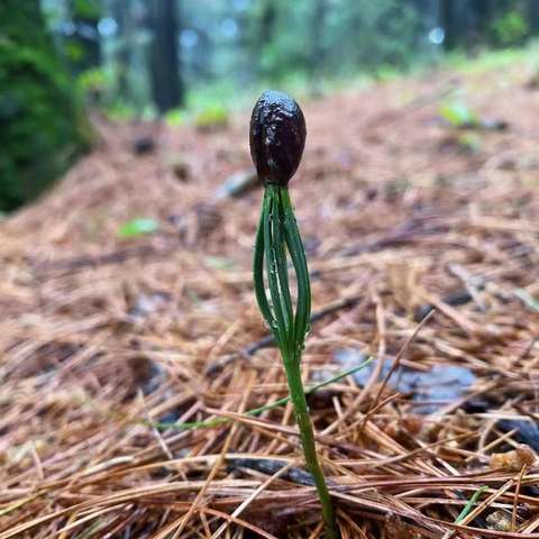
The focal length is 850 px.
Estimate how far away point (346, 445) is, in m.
0.107
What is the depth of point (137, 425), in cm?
12.0
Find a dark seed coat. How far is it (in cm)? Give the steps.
Location: (276, 137)
Opposite edges: (276, 184), (277, 92)
Apparent size = √((277 - 276)² + (184 - 92)²) = 92 px
True size ≈ 1.0 cm
Distance = focal length · true size / apparent size = 850 · 1.0 / 92 = 9.2 cm
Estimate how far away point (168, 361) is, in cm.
13.2
